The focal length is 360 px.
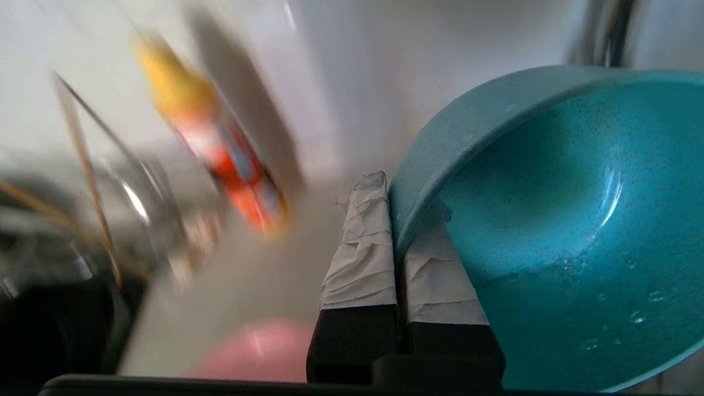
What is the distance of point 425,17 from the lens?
1.268 ft

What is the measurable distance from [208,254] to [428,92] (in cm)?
35.1

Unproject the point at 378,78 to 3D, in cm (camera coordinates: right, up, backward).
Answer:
(3.2, 15.2, -43.7)

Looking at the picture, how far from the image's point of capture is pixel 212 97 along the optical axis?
35.8cm

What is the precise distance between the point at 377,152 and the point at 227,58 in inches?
8.84

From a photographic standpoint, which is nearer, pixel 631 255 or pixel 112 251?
pixel 631 255

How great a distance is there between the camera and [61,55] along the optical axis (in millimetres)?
415

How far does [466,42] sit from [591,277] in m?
0.322

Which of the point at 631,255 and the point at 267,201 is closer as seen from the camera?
the point at 631,255

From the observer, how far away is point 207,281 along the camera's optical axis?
443 millimetres

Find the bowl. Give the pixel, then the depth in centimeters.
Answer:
[550,220], 17.7 centimeters

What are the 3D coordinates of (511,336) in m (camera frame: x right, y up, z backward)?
(0.075, -0.064, -0.168)

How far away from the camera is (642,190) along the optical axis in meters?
0.156

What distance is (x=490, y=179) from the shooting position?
170 millimetres

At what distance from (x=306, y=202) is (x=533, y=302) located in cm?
35.9

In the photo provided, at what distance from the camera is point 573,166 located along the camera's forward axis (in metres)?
0.163

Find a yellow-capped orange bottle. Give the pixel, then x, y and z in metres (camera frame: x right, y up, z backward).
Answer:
(214, 142), at (-0.144, 0.062, -0.371)

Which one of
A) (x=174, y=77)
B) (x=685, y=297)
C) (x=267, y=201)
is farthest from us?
(x=267, y=201)

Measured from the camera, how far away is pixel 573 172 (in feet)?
0.540
